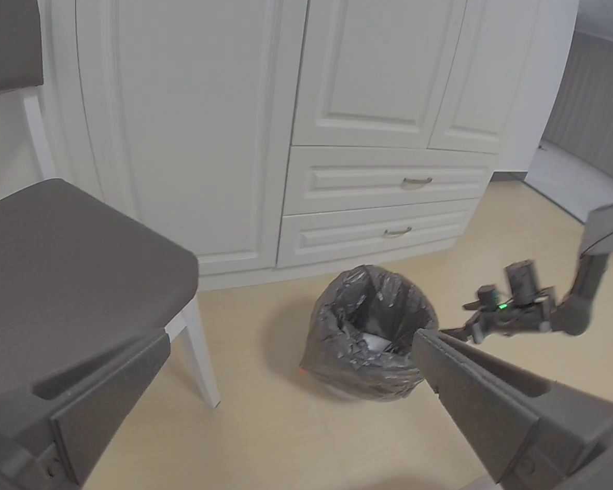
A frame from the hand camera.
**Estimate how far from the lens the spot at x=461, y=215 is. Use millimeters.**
958

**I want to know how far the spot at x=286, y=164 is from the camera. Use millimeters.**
565

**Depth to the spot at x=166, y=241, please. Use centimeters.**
28.7

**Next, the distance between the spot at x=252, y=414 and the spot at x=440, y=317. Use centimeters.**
62.3

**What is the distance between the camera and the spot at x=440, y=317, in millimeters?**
820

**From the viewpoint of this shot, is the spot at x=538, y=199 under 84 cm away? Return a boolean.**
false

